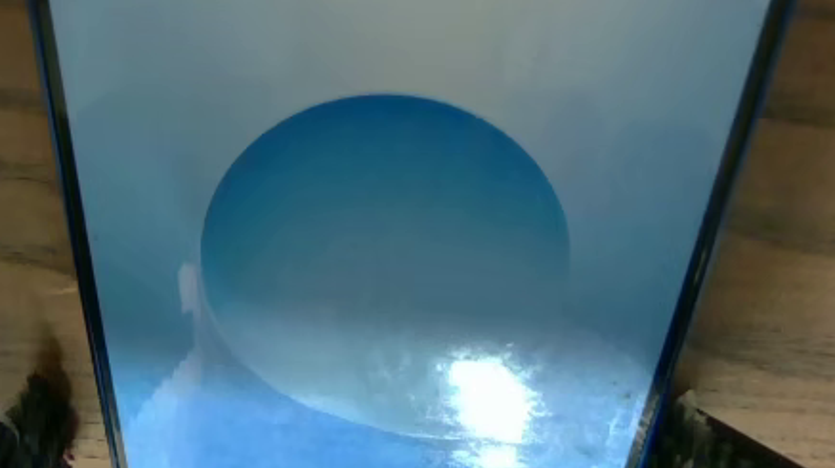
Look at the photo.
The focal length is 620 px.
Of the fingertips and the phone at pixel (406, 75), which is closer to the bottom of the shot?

The fingertips are nearer the bottom of the shot than the phone at pixel (406, 75).

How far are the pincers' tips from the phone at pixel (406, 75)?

57 mm in a straight line.

